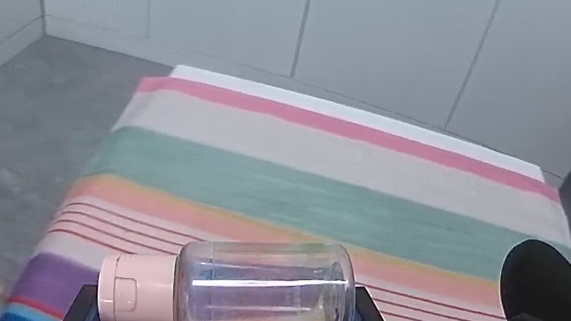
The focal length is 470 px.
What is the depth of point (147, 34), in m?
1.442
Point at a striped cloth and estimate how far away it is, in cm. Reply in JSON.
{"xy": [204, 154], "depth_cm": 51.7}
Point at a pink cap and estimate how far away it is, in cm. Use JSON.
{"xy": [136, 282], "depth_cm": 10.9}
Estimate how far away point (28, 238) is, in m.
0.971
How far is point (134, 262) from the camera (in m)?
0.113
